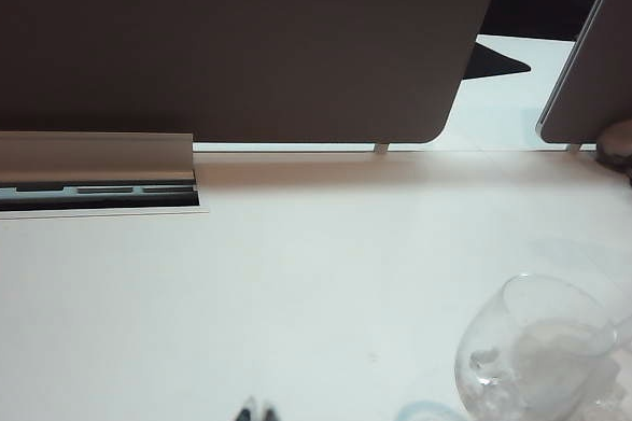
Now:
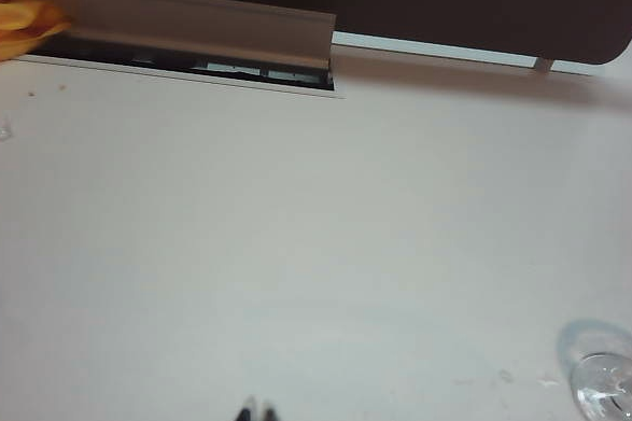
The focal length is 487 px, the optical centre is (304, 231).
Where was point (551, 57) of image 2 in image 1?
[386, 142]
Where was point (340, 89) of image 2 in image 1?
[205, 203]
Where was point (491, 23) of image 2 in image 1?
[331, 122]
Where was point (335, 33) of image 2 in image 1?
[195, 145]
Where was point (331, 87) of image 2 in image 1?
[196, 202]
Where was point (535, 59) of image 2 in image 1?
[373, 145]
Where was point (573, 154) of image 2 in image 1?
[406, 237]
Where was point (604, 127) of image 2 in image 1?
[432, 204]
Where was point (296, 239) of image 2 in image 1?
[170, 377]
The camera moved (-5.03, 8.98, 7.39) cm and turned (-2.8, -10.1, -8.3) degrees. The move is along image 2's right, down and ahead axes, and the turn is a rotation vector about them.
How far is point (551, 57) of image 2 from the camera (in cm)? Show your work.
In image 1: (386, 142)
Lens distortion: small
Corrected for the turn = (386, 142) rotated by (2.8, 10.1, 8.3) degrees = (494, 132)
Disparity in y = 132 − 57 = 75 px
Pixels from centre = 132 − 231 = -99 px
Depth = (focal length × move down − pixels from centre × move ahead) ÷ disparity = (487 × 8.98 − (-99) × 7.39) ÷ 75 = (4373.26 − (-731.61)) ÷ 75 = 5104.87 ÷ 75 = 68.1 cm
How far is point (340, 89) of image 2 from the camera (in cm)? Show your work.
In image 1: (205, 203)
Lens distortion: small
Corrected for the turn = (205, 203) rotated by (2.8, 10.1, 8.3) degrees = (298, 172)
Disparity in y = 172 − 89 = 83 px
Pixels from centre = 172 − 231 = -59 px
Depth = (focal length × move down − pixels from centre × move ahead) ÷ disparity = (487 × 8.98 − (-59) × 7.39) ÷ 83 = (4373.26 − (-436.01)) ÷ 83 = 4809.27 ÷ 83 = 57.9 cm
